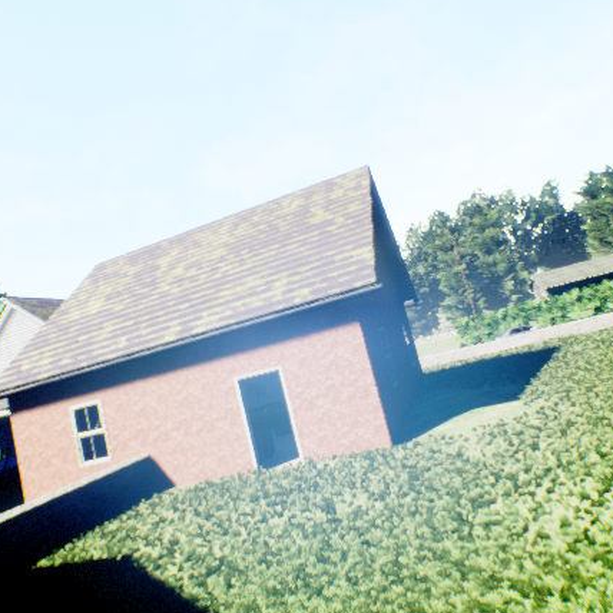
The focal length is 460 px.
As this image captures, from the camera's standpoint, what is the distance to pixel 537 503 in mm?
4979

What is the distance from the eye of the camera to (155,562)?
6.36m

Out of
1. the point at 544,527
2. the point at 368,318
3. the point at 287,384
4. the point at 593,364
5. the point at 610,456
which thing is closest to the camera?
the point at 544,527

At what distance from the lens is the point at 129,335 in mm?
12171

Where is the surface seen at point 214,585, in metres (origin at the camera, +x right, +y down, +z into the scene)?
(-1.02, 3.08, 5.11)

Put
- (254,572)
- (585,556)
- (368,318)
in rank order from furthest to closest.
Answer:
(368,318), (254,572), (585,556)

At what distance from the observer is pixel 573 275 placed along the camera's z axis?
60.2m

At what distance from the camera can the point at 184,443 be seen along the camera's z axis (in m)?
11.2

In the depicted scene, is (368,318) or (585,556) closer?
(585,556)

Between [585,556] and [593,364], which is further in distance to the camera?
[593,364]

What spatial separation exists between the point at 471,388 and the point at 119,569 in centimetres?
1075

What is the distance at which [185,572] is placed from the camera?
5.77m

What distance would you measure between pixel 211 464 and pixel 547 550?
8.31 meters

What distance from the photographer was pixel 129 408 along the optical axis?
11.7 m

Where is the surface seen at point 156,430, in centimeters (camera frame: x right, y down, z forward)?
(-370, 307, 1143)

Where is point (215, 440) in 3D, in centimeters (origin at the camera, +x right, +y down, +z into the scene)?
(-215, 317, 1091)

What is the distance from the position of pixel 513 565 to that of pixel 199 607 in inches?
120

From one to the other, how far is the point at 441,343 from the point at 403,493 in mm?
73949

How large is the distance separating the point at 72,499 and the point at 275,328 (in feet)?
17.3

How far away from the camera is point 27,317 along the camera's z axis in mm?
32541

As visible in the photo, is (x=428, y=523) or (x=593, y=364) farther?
(x=593, y=364)

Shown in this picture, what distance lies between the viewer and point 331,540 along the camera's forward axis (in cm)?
546

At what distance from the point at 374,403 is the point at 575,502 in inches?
197
